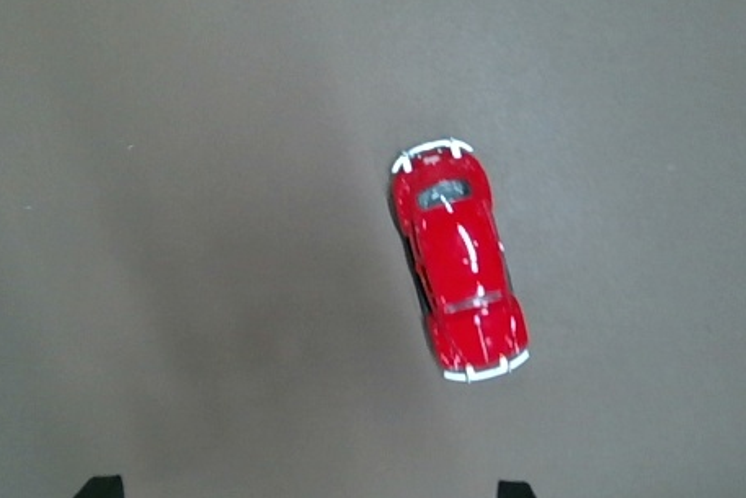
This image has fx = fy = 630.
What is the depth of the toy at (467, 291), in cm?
29.8
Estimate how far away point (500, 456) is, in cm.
32.5
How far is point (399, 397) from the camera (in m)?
0.324
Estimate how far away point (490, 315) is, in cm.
28.5
